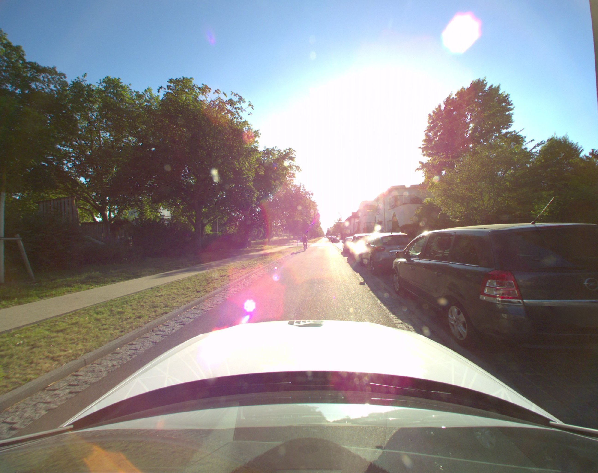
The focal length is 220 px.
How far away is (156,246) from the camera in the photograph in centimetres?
1407

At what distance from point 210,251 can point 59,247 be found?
11.4 meters

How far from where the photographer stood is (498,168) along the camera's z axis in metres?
9.31

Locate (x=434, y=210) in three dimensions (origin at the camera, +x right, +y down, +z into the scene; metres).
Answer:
(8.59, -1.57, 14.64)

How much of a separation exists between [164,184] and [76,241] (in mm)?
4909

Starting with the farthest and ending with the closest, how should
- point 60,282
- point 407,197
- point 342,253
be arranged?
point 407,197
point 342,253
point 60,282

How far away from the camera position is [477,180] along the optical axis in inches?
369

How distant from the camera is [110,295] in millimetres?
5546

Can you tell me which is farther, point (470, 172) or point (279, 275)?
point (470, 172)

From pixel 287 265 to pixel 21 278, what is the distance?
30.2ft

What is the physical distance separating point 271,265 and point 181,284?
17.7ft

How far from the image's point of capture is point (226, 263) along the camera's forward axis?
12343 mm

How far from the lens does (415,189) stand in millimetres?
29352

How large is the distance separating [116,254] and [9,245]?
4.00 m

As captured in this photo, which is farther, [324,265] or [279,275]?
[324,265]

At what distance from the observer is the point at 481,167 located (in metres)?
8.84

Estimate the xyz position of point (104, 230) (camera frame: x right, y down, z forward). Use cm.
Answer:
(-1718, -43, 1937)

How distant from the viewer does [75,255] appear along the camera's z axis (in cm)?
906

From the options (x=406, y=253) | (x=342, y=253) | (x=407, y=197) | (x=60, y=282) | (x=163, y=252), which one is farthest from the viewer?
(x=407, y=197)

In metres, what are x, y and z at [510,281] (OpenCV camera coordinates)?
(2.22, 0.48, 2.39)

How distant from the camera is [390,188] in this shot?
98.8 feet

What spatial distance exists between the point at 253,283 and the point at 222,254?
10577 millimetres

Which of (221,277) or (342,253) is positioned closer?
(221,277)
